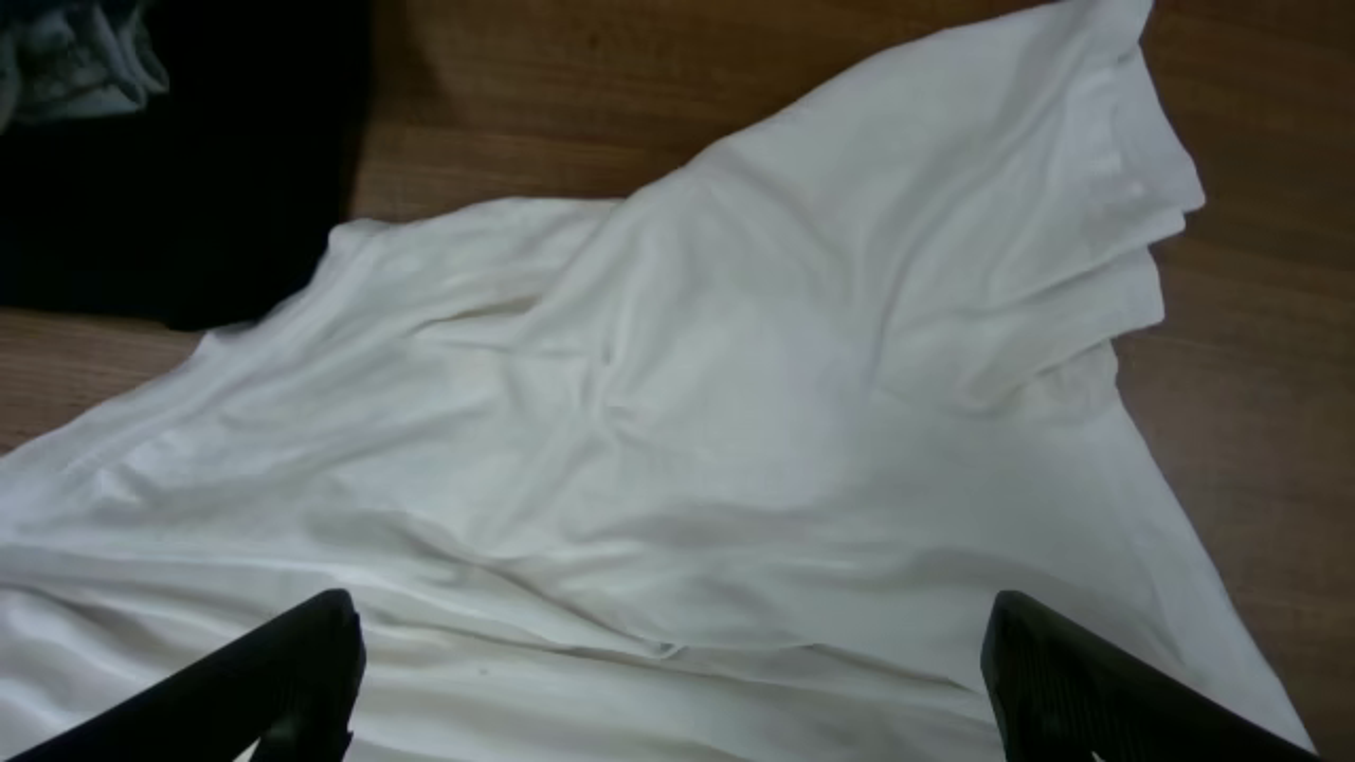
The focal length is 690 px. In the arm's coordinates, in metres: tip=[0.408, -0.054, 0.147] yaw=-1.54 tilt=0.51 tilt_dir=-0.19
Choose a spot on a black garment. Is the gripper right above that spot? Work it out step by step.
Black garment: at (172, 204)
Spot straight below the gripper: (623, 492)
Gap right in the image ≈ -0.135 m
Gap up in the image ≈ 0.090 m
Image right, in the arm's axes = (cos(yaw), sin(yaw)) = (cos(-1.54), sin(-1.54)) = (0.031, -1.000)
Image up, in the arm's axes = (-sin(yaw), cos(yaw)) = (1.000, 0.031)
Move = gap right × image right + gap up × image up = -0.135 × (0.031, -1.000) + 0.090 × (1.000, 0.031) = (0.086, 0.138) m
Target = tip + move = (0.408, -0.054) + (0.086, 0.138) = (0.494, 0.084) m
Distance to move = √(0.086² + 0.138²) = 0.163 m
Lined up (within 0.02 m)? 0.163 ≥ 0.02, so no
